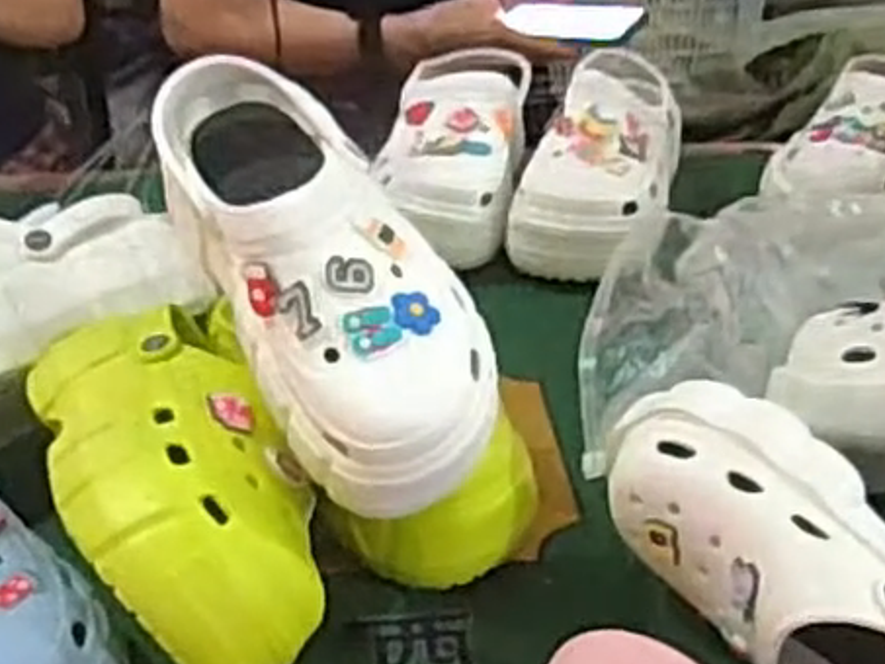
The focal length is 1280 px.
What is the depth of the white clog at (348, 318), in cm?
63.4
